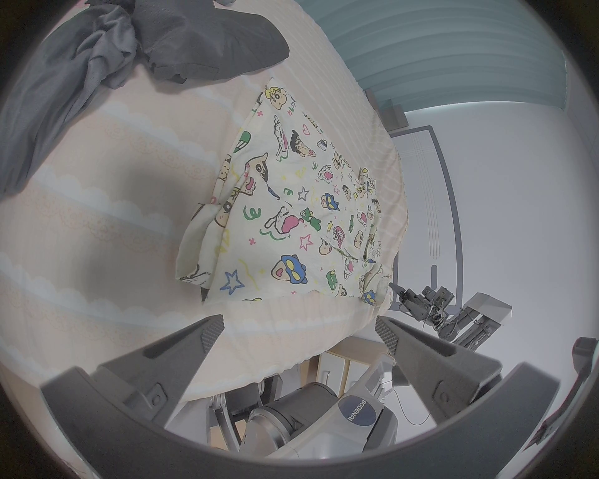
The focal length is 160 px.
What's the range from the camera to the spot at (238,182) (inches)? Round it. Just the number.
6

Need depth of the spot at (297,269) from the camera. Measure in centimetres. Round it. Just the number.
21

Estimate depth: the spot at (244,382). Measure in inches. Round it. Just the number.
6

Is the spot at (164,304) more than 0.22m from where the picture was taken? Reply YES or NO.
NO

